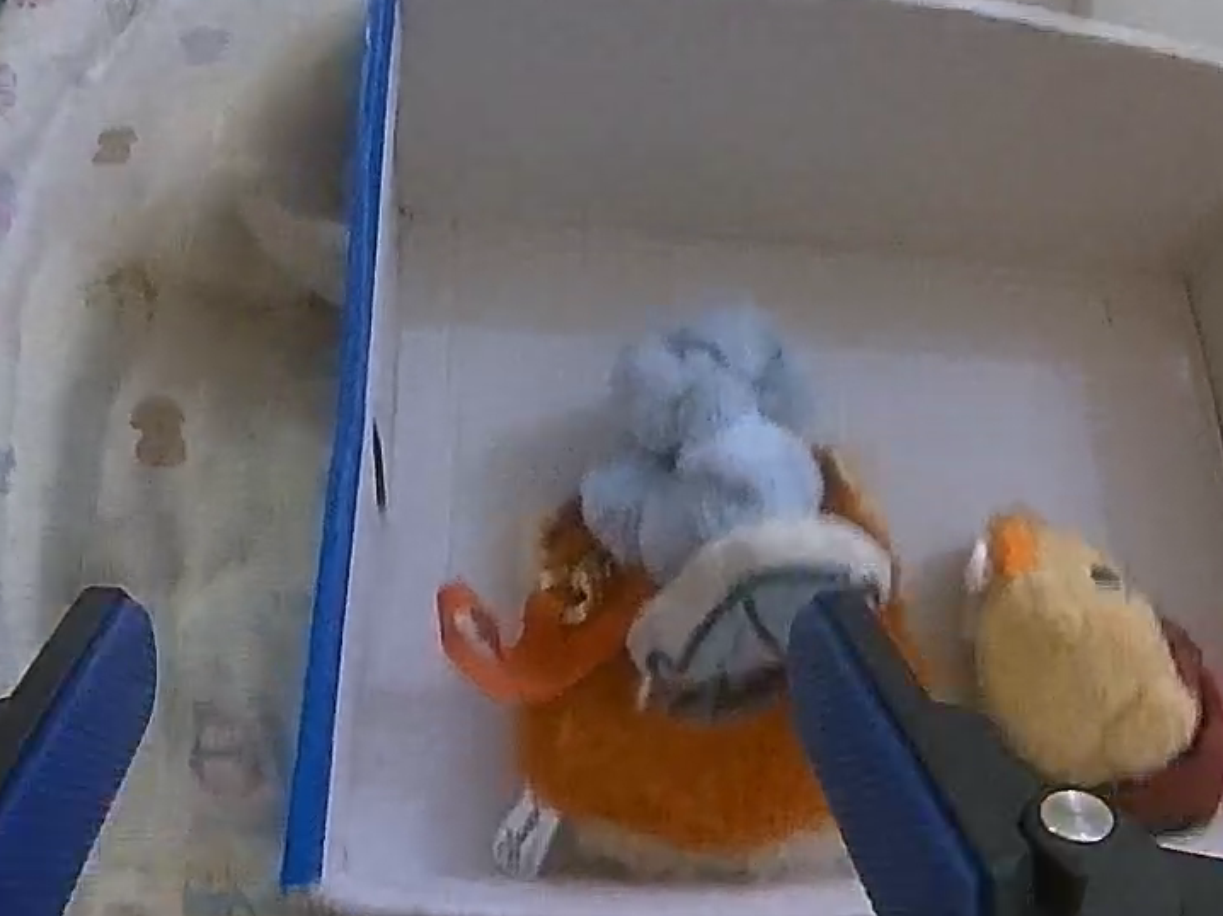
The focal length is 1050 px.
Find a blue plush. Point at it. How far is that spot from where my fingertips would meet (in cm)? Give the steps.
Where the fingertips would meet: pixel (469, 594), depth: about 13.1 cm
Blue plush: pixel (714, 400), depth: about 27.3 cm
Forward = object depth - fingertip depth = 27.3 - 13.1 = 14.2 cm
Right of the fingertips: about 6.5 cm
Down from the fingertips: about -1.3 cm
Straight-line distance = sqrt(forward^2 + right^2 + down^2) = sqrt(14.2^2 + 6.5^2 + (-1.3)^2) = 15.7 cm
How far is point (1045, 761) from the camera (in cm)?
23.9
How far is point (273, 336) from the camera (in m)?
0.383
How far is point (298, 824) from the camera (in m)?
0.172
